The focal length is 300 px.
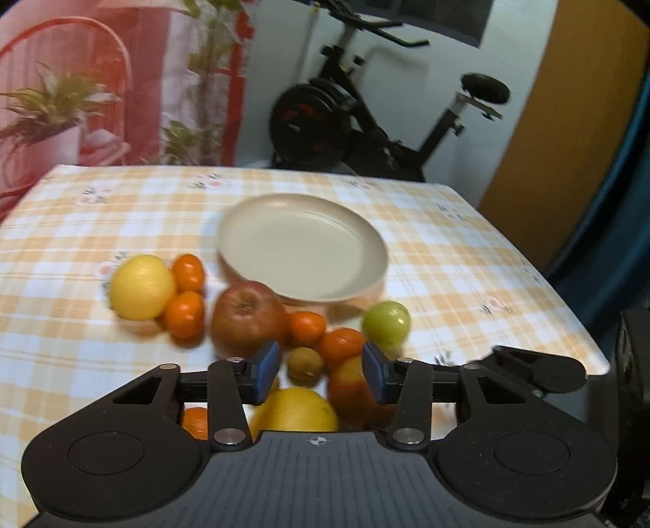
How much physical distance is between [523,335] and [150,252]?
0.476m

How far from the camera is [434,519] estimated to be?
36mm

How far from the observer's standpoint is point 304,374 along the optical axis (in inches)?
8.92

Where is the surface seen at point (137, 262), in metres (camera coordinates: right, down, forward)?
(-0.151, -0.010, 0.222)

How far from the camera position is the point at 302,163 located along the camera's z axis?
58.25 inches

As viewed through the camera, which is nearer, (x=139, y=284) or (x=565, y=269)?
(x=139, y=284)

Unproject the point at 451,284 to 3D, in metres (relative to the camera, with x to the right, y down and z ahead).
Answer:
(0.177, 0.012, 0.377)

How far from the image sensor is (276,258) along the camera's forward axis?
0.337 meters

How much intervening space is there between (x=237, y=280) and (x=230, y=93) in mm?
855

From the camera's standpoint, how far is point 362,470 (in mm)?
50

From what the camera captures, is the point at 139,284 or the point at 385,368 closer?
the point at 385,368

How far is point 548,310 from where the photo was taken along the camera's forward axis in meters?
0.388

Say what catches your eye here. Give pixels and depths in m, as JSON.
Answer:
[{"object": "beige plate", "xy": [302, 247], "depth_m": 0.359}, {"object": "small brown fruit", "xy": [305, 363], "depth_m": 0.226}, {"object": "exercise bike", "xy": [365, 121], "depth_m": 1.204}]

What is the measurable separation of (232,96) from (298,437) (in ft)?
3.546

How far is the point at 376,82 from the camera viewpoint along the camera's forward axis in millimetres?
1323

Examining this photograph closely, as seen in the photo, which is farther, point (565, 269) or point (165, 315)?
point (565, 269)

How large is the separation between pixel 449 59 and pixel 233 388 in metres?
1.576

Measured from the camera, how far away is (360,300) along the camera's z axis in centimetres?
32.1
